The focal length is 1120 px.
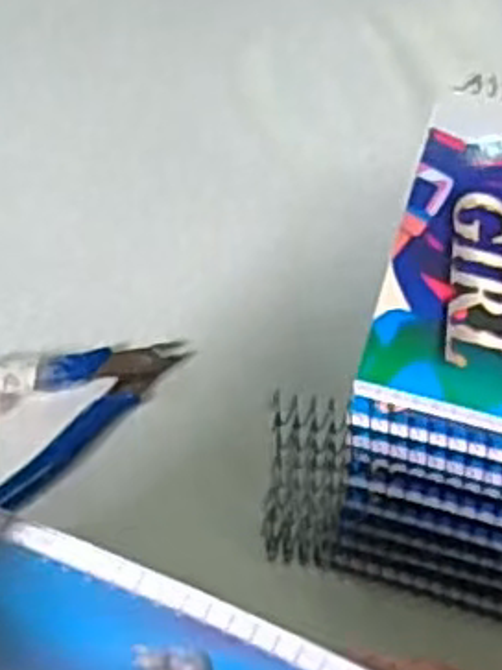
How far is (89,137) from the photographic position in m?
0.555

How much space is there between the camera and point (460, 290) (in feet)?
1.253

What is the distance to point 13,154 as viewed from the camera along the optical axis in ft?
1.803

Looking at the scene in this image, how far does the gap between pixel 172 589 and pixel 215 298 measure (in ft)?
0.776

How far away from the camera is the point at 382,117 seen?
564mm

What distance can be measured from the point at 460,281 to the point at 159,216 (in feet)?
0.624

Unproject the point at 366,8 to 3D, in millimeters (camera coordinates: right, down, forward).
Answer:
(64, -182, 613)

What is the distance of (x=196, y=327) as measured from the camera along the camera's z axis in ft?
1.635

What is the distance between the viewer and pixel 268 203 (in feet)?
1.757

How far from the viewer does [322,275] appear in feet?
1.684

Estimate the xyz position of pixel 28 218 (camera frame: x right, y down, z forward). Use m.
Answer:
(-0.103, -0.055, 0.526)

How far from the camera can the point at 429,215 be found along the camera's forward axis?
0.396 meters

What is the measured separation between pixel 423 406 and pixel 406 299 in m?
0.040

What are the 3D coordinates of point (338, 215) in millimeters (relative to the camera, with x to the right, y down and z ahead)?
(42, -58, 532)

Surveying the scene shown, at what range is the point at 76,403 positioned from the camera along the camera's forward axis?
1.549 feet

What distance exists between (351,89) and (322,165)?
0.056 meters
